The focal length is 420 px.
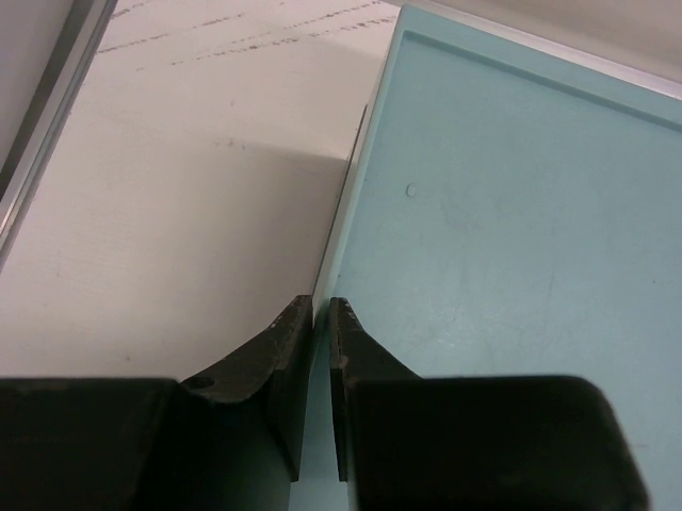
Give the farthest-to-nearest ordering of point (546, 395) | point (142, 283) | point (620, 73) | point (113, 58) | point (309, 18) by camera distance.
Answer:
point (620, 73) → point (309, 18) → point (113, 58) → point (142, 283) → point (546, 395)

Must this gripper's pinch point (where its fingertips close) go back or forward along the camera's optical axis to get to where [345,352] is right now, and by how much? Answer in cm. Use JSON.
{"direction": "back", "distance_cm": 5.6}

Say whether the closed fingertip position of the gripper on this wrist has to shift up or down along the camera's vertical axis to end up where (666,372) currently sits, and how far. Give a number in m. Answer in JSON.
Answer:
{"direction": "down", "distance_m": 0.030}

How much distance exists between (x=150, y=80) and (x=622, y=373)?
1.216 ft

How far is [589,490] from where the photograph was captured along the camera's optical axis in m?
0.03

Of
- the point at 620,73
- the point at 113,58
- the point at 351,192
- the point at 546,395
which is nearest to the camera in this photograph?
the point at 546,395

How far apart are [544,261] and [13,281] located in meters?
0.34

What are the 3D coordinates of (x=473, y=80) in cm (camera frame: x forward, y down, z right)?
(18.5, -8.1, 5.8)

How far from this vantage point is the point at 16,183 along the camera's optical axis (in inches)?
12.74

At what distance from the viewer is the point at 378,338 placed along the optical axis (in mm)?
164

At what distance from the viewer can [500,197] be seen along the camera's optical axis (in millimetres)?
179

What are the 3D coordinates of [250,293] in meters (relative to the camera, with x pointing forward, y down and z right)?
(0.311, 0.024, -0.069)

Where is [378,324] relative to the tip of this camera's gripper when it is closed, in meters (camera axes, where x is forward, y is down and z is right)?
(0.015, 0.008, 0.020)

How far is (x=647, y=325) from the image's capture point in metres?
0.18

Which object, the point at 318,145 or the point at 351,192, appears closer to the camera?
the point at 351,192

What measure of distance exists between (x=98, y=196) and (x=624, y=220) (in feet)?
1.10

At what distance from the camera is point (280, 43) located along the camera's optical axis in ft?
1.17

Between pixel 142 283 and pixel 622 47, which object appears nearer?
pixel 142 283

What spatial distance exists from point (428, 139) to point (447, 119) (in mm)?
13

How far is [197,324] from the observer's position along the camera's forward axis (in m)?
0.30

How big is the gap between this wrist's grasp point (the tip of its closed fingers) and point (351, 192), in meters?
0.05

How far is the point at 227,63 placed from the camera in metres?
0.34

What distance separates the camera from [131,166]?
0.32 meters

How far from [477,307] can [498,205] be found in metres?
0.04

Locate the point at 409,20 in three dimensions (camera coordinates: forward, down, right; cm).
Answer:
(18.4, -10.7, 2.9)

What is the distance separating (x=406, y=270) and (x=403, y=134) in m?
0.06

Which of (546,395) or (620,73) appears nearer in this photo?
(546,395)
